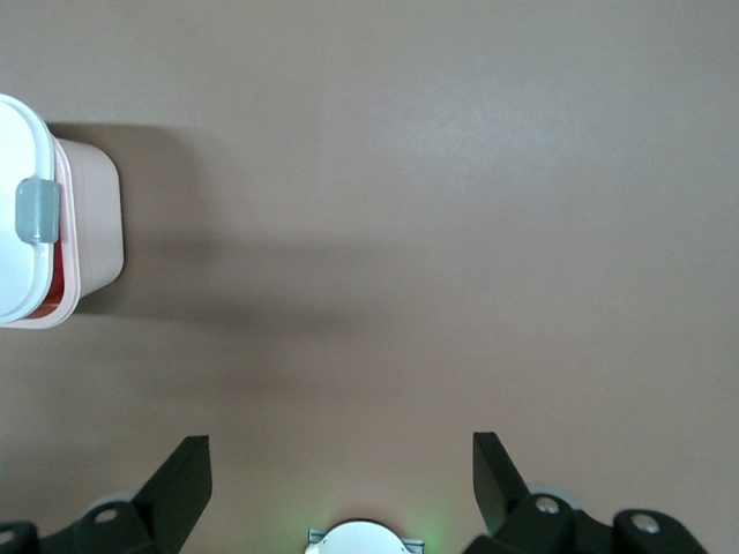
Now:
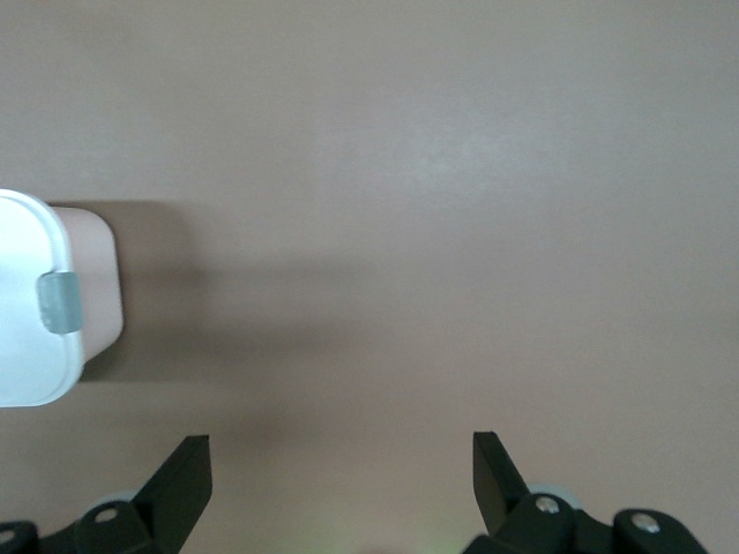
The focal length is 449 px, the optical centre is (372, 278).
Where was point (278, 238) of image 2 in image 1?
[281, 190]
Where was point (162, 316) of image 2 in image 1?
[161, 258]
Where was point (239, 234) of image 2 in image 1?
[242, 183]
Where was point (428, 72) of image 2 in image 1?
[446, 30]
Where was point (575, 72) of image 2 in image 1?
[599, 42]
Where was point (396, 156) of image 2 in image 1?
[406, 116]
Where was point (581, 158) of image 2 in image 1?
[594, 134]
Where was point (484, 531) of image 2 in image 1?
on the gripper
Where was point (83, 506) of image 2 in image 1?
[77, 433]
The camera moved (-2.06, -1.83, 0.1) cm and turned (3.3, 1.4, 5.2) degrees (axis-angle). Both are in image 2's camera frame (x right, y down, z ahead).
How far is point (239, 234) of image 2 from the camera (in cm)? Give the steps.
Match in image 1: (242, 183)
Lens distortion: small
With the camera's turn undone = (242, 183) rotated by (-3.3, -1.4, -5.2) degrees = (224, 222)
Disparity in x = 224 - 239 = -15 px
Pixels from centre = 224 - 372 = -148 px
Depth = (focal length * move right - pixels from centre * move ahead) / disparity = (449 * (-2.06) - (-148) * 0.1) / (-15) = (-924.94 - (-14.8)) / (-15) = -910.14 / (-15) = 60.7 cm
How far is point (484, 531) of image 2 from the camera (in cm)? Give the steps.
Match in image 1: it moves with the camera, so can't triangulate
Estimated depth: about 67.1 cm
